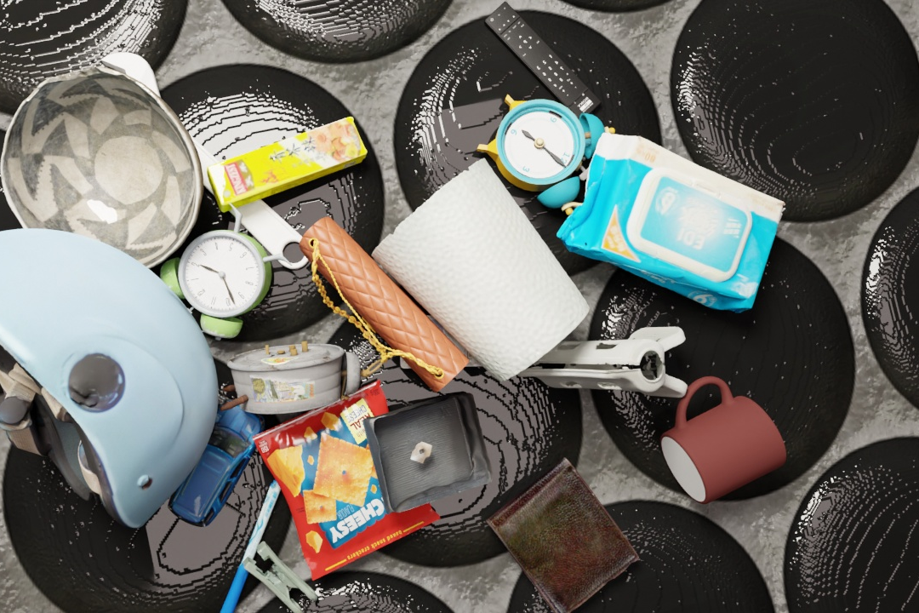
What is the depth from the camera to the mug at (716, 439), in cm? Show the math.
Edges: (689, 384), (742, 486)
True size parallel to the image plane ≈ 10.8 cm
Apparent size = √((742 - 689)² + (486 - 384)²) = 115 px
Focal length ≈ 780 px
Depth = focal length × true size / apparent size = 780 × 10.8 / 115 = 73.3 cm
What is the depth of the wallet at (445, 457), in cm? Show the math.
Edges: (374, 466), (482, 437)
True size parallel to the image plane ≈ 10.4 cm
Apparent size = √((482 - 374)² + (466 - 437)²) = 112 px
Depth = focal length × true size / apparent size = 780 × 10.4 / 112 = 72.4 cm
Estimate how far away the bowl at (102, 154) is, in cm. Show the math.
Edges: (1, 172), (201, 172)
True size parallel to the image plane ≈ 18.1 cm
Apparent size = 201 - 1 = 200 px
Depth = focal length × true size / apparent size = 780 × 18.1 / 200 = 70.6 cm
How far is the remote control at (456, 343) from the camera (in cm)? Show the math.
Edges: (398, 364), (480, 364)
True size parallel to the image plane ≈ 8.0 cm
Apparent size = 480 - 398 = 82 px
Depth = focal length × true size / apparent size = 780 × 8.0 / 82 = 76.1 cm
